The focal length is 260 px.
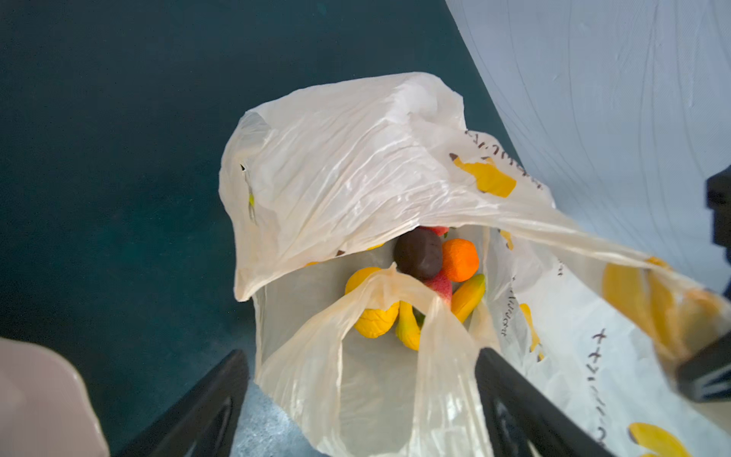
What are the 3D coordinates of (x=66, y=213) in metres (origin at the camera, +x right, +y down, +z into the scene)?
(-0.227, -0.008, 0.195)

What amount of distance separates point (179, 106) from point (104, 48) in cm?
6.6

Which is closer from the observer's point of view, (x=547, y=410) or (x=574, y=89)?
(x=547, y=410)

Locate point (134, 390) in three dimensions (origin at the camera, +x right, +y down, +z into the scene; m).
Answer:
(-0.178, 0.122, 0.199)

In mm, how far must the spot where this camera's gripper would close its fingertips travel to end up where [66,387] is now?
173

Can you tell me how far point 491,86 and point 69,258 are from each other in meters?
0.680

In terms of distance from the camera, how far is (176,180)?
0.234 metres

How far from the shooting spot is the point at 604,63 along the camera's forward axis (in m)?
0.418

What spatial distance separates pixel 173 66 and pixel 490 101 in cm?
53.9

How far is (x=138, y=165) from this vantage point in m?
0.222

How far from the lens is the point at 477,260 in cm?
35.6

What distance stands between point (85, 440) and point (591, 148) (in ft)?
2.422

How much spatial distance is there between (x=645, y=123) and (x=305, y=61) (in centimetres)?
55.1

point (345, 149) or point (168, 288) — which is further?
point (168, 288)

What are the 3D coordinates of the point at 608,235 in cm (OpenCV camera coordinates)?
(53.1, 2.2, 55.1)

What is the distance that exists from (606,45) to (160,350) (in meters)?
0.693

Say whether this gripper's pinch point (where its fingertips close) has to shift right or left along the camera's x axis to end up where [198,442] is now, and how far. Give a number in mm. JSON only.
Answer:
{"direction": "left", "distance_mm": 47}

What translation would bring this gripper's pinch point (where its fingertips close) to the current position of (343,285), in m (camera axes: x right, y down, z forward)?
(-0.023, 0.016, 0.203)

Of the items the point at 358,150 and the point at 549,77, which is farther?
the point at 549,77

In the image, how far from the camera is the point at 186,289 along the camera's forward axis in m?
0.225

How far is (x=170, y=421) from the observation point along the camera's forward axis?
6.5cm

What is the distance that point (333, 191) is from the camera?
136 mm

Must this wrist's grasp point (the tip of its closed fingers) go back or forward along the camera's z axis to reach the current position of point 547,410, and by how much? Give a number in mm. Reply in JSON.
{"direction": "back", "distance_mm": 29}

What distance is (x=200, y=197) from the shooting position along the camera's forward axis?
0.241 meters

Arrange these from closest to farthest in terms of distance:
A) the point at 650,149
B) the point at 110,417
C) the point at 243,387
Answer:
the point at 243,387 < the point at 110,417 < the point at 650,149

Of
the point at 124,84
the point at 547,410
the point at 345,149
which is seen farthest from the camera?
the point at 124,84

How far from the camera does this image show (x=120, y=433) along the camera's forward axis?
19.2 centimetres
